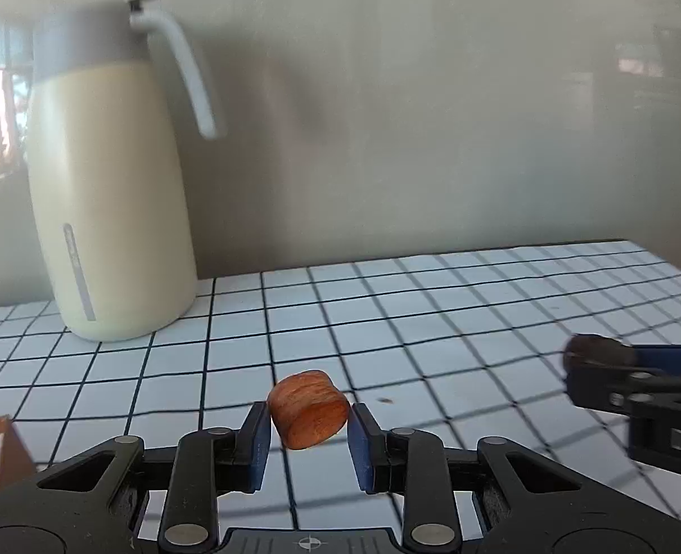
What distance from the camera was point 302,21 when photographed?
0.376 metres

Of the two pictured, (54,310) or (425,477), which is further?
(54,310)

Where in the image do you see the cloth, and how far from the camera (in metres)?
[386, 400], 0.249 metres

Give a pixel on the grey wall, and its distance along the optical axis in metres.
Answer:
(423, 120), 0.442 metres

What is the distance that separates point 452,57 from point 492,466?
1.495ft

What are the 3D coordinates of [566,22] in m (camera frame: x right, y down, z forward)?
(0.300, -0.339, 0.421)

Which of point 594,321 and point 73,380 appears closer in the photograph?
point 73,380

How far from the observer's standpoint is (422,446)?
0.092 meters

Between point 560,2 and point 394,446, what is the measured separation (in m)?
0.581

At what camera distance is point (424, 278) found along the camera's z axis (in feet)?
1.330

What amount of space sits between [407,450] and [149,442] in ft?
0.597

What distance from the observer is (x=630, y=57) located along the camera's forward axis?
17.87 inches

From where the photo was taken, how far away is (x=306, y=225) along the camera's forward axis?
45.9cm

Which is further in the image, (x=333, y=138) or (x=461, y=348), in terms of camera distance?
(x=333, y=138)

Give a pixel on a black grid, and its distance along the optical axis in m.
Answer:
(423, 317), 0.339 m

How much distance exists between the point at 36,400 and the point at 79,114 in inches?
8.25

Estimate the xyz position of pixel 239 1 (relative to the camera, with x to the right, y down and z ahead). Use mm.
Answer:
(-96, -283, 353)

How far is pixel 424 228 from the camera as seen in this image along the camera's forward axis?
49.1cm

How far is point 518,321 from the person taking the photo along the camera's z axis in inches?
13.05

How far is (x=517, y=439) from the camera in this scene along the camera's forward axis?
0.212 meters
